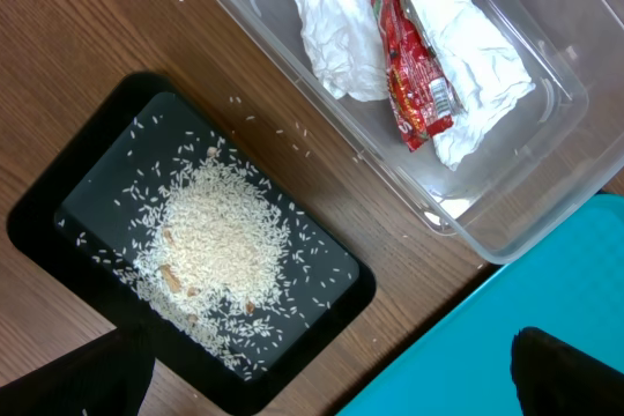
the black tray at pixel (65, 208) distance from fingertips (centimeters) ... 35
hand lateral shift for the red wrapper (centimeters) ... 7 right
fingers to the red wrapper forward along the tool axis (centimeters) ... 26
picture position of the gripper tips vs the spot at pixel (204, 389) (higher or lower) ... higher
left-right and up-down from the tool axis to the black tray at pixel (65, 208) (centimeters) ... 25 left, 8 down
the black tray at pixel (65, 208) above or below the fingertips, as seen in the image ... above
